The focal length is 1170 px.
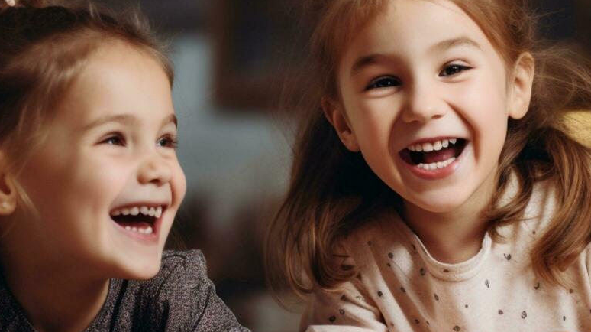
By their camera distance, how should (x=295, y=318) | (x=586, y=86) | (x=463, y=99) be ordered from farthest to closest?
(x=295, y=318) → (x=586, y=86) → (x=463, y=99)

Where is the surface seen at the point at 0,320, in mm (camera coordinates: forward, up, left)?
(1152, -152, 292)

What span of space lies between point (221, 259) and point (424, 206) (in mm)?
2826

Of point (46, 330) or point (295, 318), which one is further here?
point (295, 318)

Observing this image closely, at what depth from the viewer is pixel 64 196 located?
3.52 feet

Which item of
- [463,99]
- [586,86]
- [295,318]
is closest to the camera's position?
[463,99]

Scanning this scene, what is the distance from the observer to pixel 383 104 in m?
1.15

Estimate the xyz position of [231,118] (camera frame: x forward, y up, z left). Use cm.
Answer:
(418, 17, 23)

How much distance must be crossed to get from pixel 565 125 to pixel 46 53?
1.95ft

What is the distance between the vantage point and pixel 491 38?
1.20 m

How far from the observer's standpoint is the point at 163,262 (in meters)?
1.24

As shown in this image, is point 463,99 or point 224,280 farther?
point 224,280

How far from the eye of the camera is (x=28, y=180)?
43.4 inches

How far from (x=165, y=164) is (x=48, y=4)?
0.30 meters

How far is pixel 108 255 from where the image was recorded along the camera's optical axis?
106 cm

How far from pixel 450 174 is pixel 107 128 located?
0.34m

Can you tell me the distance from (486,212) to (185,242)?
1.22 feet

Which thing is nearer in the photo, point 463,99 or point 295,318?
point 463,99

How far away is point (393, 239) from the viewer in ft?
4.31

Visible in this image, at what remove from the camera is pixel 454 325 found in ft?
4.17

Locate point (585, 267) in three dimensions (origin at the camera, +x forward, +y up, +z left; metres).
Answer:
(1.20, -0.10, -0.30)

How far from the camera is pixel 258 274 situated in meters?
3.74

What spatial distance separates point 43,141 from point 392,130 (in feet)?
1.10
